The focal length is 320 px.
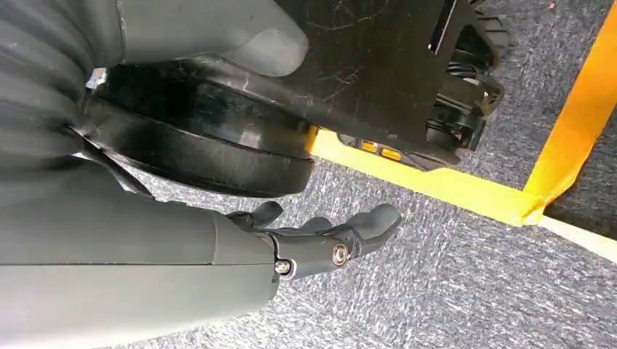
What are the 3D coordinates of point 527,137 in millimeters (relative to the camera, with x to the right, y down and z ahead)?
(258, -47, 369)

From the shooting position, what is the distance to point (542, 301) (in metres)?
0.342

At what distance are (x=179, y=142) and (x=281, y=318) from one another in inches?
19.42

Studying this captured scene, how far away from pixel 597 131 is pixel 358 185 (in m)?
0.280

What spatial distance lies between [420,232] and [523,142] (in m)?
0.163

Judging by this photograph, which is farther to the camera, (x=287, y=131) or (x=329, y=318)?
(x=329, y=318)

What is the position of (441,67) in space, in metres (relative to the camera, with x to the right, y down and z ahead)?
(0.067, -0.055, 0.158)

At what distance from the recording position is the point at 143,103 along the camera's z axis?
10.9cm

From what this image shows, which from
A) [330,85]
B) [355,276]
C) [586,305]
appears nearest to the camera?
[330,85]

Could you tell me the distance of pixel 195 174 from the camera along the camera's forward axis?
4.41 inches

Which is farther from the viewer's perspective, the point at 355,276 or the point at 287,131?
the point at 355,276

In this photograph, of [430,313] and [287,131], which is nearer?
[287,131]

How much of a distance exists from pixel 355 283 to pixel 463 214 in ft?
0.593

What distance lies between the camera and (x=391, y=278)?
0.436 metres

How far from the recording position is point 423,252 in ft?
1.362

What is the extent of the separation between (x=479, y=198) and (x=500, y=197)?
0.91 inches

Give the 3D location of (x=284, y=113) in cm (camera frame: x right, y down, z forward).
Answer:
(-0.9, -2.4, 12.0)

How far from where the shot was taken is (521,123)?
373 mm

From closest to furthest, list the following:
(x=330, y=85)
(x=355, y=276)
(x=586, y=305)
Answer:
(x=330, y=85) < (x=586, y=305) < (x=355, y=276)

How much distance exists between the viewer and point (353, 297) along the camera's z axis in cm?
46.4

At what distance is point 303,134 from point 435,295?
0.359 m

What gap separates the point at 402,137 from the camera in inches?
6.07

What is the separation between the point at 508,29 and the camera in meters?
0.388
